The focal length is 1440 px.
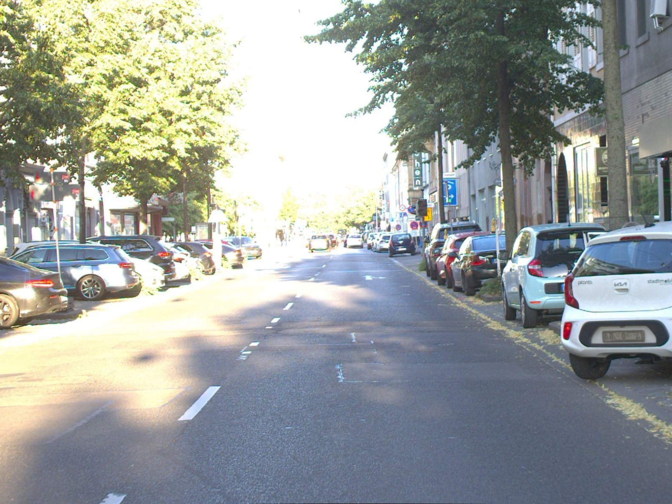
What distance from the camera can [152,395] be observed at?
45.8 feet

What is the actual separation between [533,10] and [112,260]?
13599 mm

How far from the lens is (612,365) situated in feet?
46.4

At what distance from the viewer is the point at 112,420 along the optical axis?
12.1 metres

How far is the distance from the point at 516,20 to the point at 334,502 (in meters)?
23.6

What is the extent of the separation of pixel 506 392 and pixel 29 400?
15.2ft

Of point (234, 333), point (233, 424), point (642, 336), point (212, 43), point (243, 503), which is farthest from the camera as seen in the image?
point (212, 43)

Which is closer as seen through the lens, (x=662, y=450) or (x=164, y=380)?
(x=662, y=450)

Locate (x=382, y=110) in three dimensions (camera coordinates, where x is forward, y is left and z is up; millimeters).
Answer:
(30047, -976, 2938)

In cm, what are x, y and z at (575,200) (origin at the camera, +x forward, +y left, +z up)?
(4572, -763, 161)

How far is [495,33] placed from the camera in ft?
89.8

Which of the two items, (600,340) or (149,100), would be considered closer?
(600,340)

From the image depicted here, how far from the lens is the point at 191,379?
1539 centimetres

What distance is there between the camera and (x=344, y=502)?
811 cm

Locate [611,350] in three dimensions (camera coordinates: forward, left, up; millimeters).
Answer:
(13568, -2602, -927)

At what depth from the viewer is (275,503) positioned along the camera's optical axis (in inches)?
322

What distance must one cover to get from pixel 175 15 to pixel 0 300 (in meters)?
26.4

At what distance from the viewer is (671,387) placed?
13515 millimetres

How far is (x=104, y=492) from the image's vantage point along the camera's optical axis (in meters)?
8.57

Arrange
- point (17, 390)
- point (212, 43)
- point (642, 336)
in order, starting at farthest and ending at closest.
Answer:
1. point (212, 43)
2. point (17, 390)
3. point (642, 336)

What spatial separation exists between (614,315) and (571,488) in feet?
17.4

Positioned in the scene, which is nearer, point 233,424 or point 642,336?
point 233,424

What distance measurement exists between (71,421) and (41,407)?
4.25 feet
